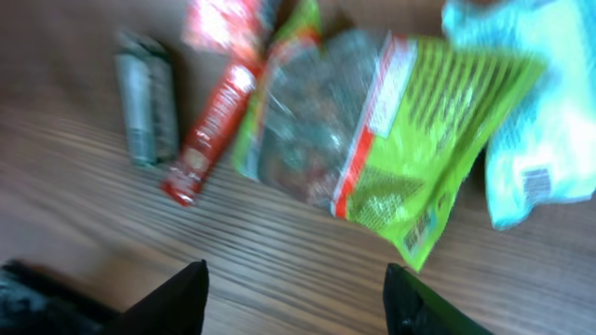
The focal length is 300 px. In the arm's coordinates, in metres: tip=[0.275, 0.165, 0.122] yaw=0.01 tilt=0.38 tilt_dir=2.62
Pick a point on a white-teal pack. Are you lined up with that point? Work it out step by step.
White-teal pack: pixel (541, 154)
Going straight down, the gripper lands at: (346, 189)
Error right in the image ≈ 0.096 m
Error up in the image ≈ 0.027 m
Image right, in the arm's axes = (cos(yaw), sin(yaw)) = (cos(0.01), sin(0.01)) = (1.000, 0.010)
Image up, in the arm's axes = (-sin(yaw), cos(yaw)) = (-0.010, 1.000)
Move = error right × image right + error up × image up = 0.096 × (1.000, 0.010) + 0.027 × (-0.010, 1.000) = (0.096, 0.028) m
Target = tip + move = (0.275, 0.165) + (0.096, 0.028) = (0.371, 0.193) m
Length of the move = √(0.096² + 0.028²) = 0.100 m
Lined up (within 0.02 m)? 0.100 ≥ 0.02, so no
